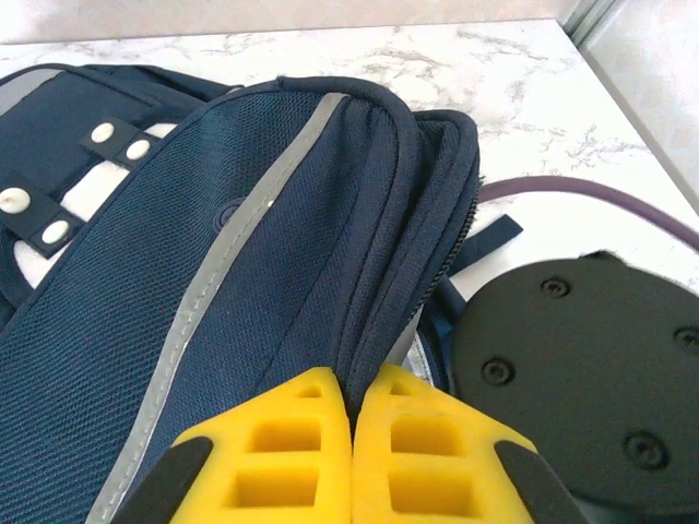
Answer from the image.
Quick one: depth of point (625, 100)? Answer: 57.1 cm.
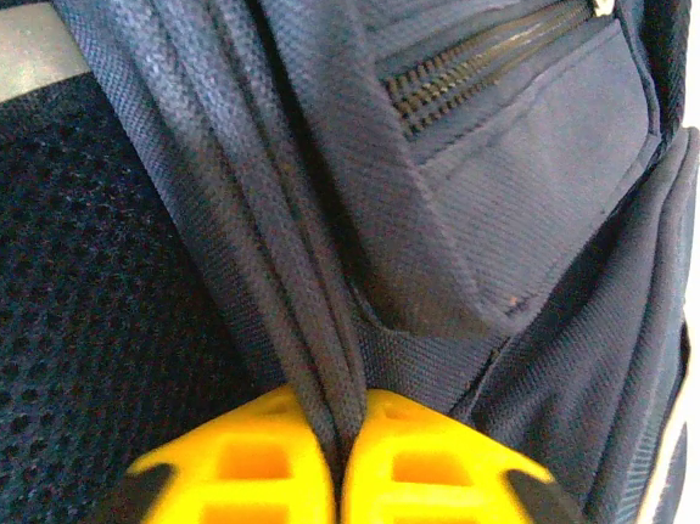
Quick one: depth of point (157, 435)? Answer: 10.8 cm.
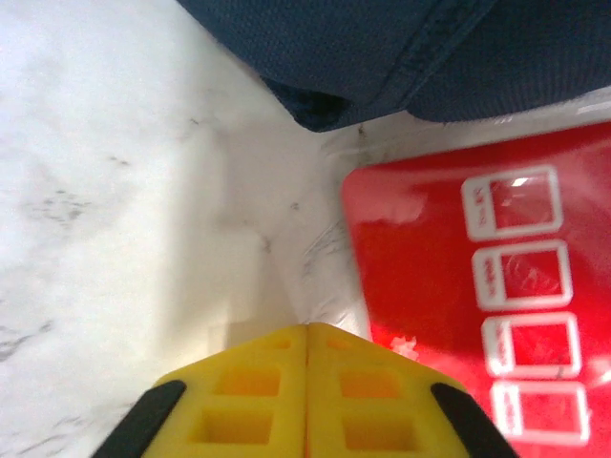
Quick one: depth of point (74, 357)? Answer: 7.5 cm.
